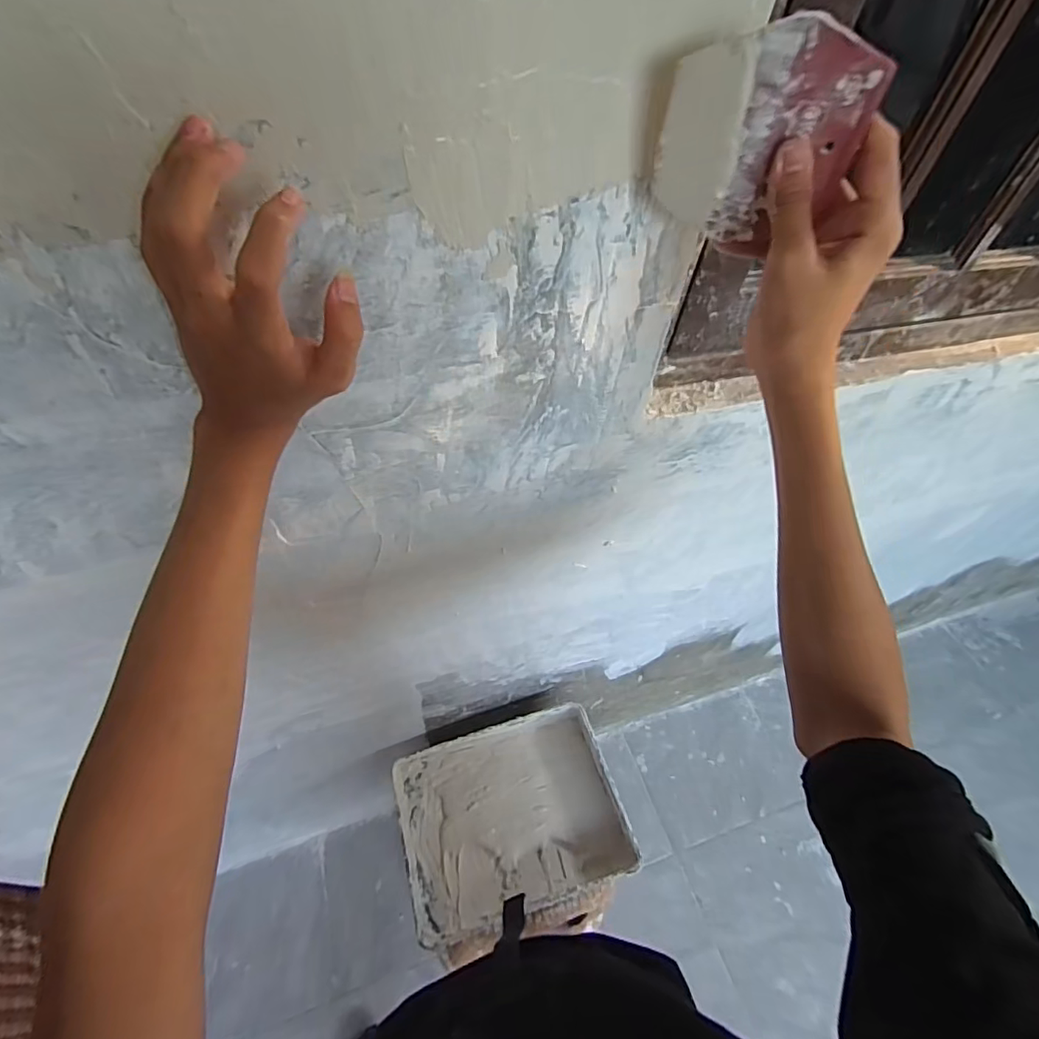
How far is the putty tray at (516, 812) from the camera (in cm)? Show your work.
Opposite edges: (407, 876), (623, 809)
Physical size: about 38.0 cm
Size in pixels = sqrt((623 - 407)^2 + (876 - 809)^2) = 226 px
Focal length: about 540 px
Depth = focal length * physical size / size in pixels = 540 * 38.0 / 226 = 90.8 cm
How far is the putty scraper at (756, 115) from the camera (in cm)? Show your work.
Opposite edges: (829, 13), (704, 234)
Physical size: about 13.3 cm
Size in pixels = sqrt((829 - 704)^2 + (234 - 13)^2) = 254 px
Depth = focal length * physical size / size in pixels = 540 * 13.3 / 254 = 28.3 cm
